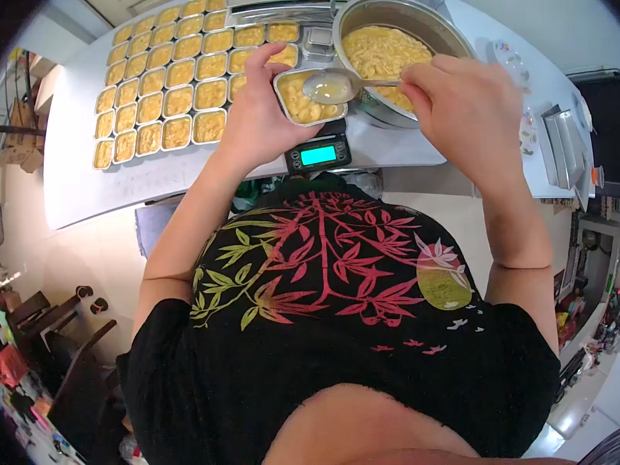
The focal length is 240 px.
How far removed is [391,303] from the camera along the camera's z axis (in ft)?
0.53

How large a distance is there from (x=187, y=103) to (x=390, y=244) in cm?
48.7

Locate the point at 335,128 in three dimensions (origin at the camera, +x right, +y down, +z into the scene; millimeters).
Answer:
(48, -208, 441)

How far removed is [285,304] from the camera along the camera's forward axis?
161 mm

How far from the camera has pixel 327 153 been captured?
0.45 m

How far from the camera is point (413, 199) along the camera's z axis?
1.18 meters

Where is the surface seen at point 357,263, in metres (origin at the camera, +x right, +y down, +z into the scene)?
(0.037, 0.025, 0.185)

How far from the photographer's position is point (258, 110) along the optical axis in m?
0.20

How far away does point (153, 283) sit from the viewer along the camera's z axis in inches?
9.36

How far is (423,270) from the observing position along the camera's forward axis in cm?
17.8

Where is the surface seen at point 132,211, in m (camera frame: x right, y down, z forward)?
(-1.038, -0.131, 1.101)

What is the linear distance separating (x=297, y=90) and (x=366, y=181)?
81.1 centimetres

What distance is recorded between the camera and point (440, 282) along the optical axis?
0.563 ft

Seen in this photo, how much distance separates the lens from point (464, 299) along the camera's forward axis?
164mm
